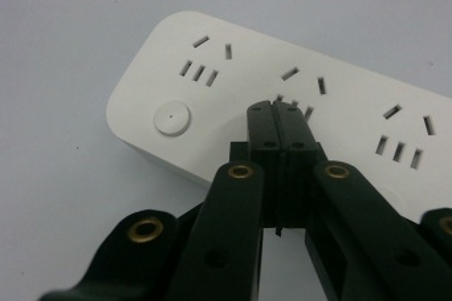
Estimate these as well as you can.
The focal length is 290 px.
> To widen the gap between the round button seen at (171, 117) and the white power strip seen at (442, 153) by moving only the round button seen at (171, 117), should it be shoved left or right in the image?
left
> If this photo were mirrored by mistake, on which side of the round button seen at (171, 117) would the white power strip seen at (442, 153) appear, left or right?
left
